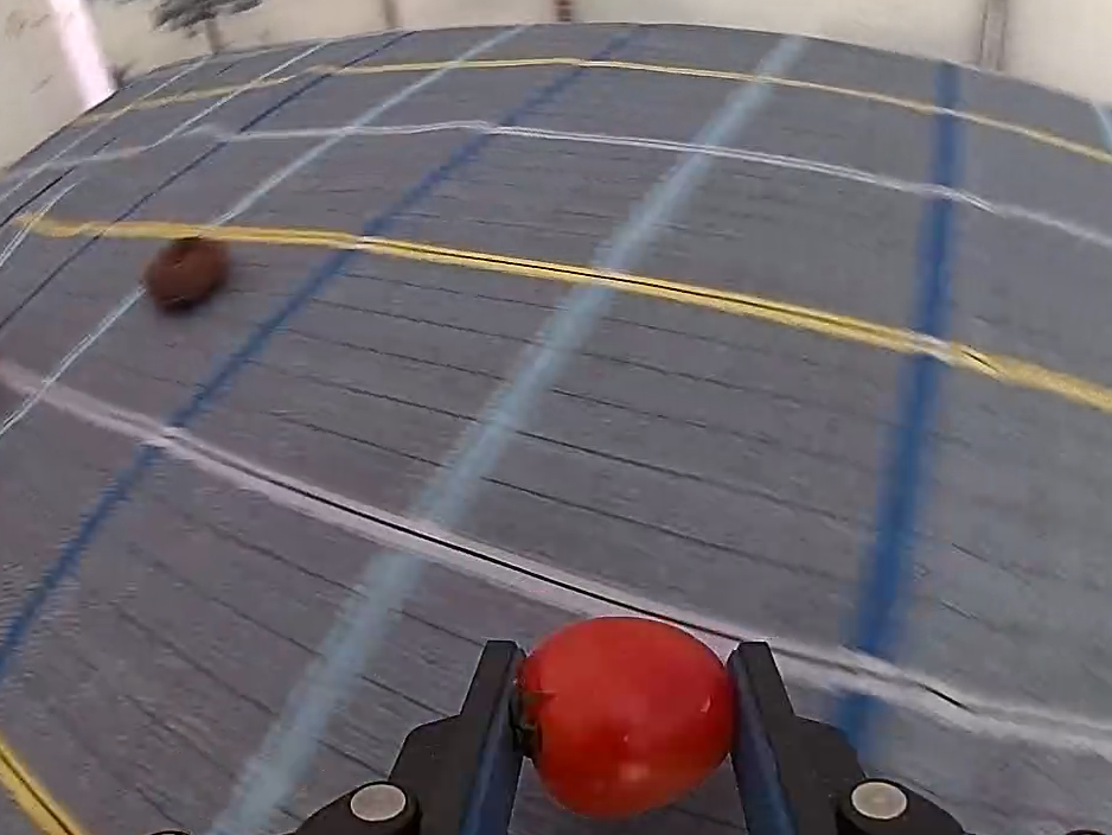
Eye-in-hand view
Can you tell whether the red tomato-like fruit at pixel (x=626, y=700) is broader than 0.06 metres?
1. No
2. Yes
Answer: 1
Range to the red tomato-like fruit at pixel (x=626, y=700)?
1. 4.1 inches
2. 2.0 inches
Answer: 1
